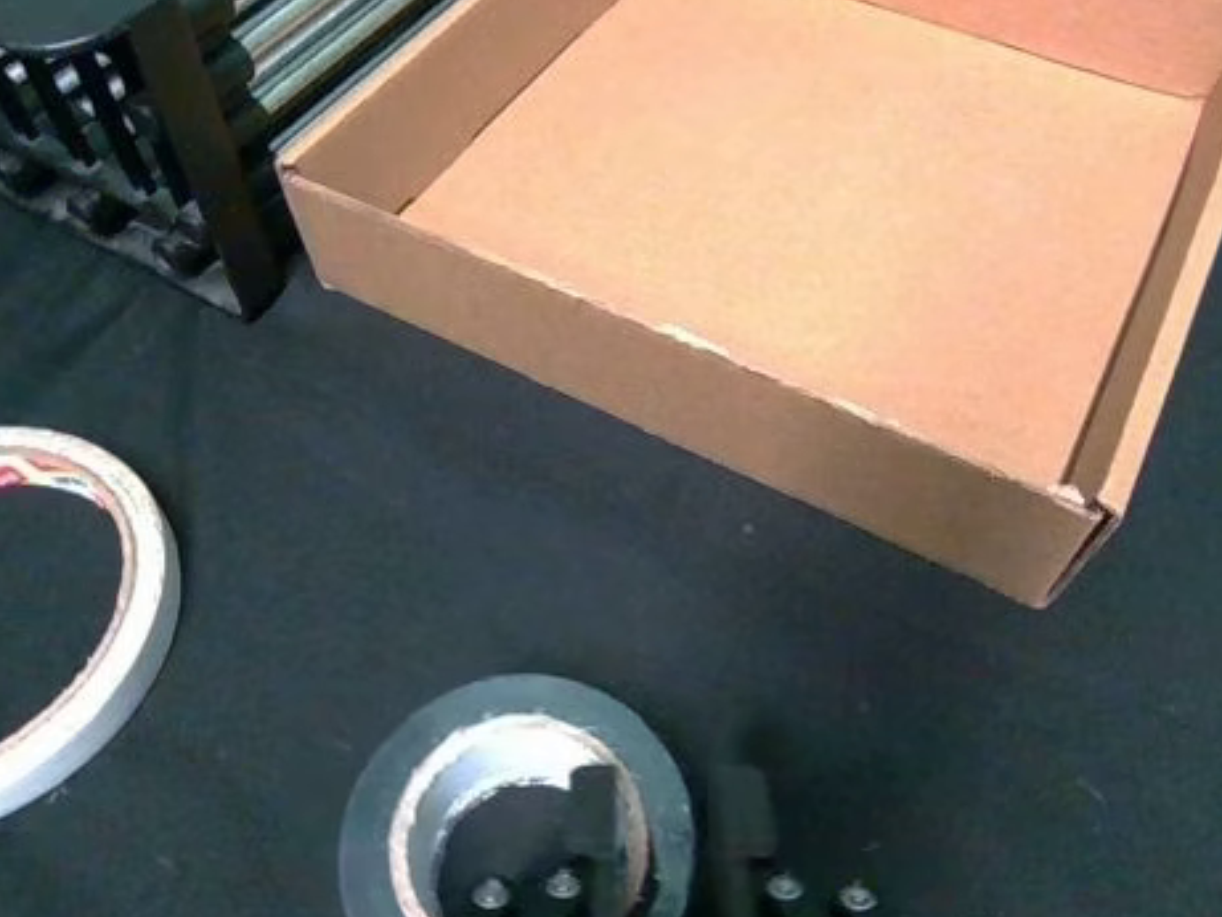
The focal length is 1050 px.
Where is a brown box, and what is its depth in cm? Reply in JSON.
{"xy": [690, 401], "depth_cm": 23.2}
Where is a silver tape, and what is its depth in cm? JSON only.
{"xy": [393, 817], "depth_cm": 19.0}
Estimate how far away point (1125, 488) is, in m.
0.195
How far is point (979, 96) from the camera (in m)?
0.322
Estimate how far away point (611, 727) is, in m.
0.200
